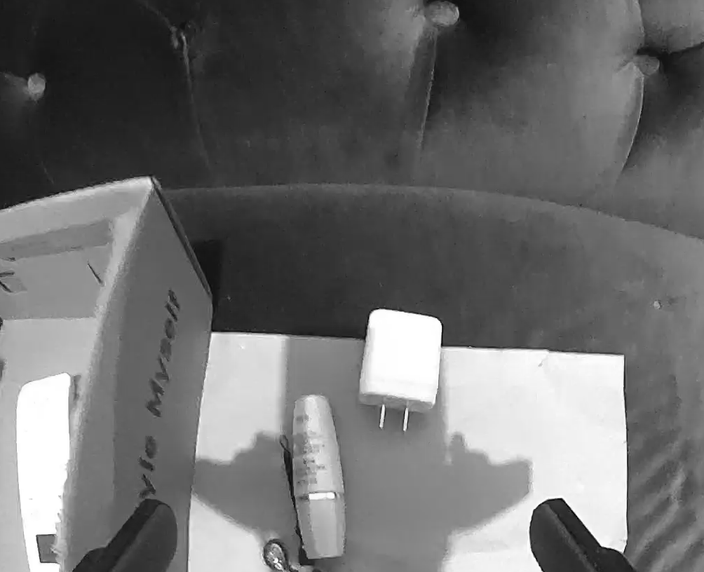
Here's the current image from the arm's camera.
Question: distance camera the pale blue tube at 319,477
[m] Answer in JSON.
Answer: {"result_m": 0.202}

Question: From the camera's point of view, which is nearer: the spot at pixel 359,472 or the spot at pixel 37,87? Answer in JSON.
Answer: {"result": "spot at pixel 359,472"}

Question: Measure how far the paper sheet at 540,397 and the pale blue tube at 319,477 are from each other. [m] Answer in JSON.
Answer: {"result_m": 0.140}

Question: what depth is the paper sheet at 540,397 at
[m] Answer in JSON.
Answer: {"result_m": 0.238}

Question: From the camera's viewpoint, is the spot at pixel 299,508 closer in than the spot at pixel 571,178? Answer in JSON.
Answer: {"result": true}

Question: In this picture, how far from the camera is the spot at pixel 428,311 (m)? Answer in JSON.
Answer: {"result_m": 0.281}

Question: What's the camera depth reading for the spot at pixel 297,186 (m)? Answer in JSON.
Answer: {"result_m": 0.373}

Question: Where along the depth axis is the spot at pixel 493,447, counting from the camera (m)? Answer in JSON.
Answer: {"result_m": 0.226}

